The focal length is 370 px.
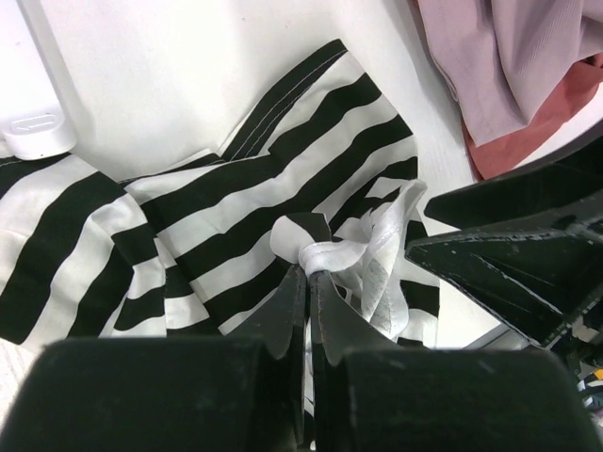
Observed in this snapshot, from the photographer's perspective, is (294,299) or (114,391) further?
(294,299)

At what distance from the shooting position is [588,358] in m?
0.40

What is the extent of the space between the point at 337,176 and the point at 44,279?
0.18m

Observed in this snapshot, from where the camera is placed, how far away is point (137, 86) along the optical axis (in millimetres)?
223

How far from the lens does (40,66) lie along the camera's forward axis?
0.616 ft

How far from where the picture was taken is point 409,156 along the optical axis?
11.04 inches

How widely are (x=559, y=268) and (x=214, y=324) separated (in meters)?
0.19

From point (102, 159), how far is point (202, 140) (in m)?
0.06

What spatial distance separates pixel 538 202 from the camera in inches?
7.87

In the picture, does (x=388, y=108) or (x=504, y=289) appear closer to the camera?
(x=504, y=289)

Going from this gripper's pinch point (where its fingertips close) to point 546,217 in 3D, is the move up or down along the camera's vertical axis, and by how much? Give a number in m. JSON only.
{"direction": "up", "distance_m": 0.023}

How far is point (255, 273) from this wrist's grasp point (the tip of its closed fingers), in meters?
0.10

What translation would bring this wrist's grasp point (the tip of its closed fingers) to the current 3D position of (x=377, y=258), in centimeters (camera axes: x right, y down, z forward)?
(3.4, -0.3, 3.2)

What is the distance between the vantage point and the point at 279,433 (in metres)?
0.06

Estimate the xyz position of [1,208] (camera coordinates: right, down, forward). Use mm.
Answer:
(-146, -9, 174)

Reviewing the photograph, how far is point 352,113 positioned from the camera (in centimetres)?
26.3

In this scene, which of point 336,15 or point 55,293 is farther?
point 336,15

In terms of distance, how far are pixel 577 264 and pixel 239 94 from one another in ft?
0.70

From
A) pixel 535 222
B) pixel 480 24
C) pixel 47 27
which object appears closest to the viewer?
pixel 535 222

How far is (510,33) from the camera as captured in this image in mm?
288

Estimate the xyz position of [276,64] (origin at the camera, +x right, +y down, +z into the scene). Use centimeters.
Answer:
(-2.1, -11.4, 25.9)

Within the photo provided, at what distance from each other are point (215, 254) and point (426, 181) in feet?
0.63

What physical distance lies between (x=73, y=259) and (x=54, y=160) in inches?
2.06

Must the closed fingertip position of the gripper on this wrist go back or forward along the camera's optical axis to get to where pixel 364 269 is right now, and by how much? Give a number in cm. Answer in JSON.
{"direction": "forward", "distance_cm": 2.7}

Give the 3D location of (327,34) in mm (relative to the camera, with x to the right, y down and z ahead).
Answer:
(16, -144, 274)

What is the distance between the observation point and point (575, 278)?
16.1cm

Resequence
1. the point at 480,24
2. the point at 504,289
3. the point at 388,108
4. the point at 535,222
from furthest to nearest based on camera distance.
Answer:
the point at 480,24 > the point at 388,108 > the point at 504,289 > the point at 535,222
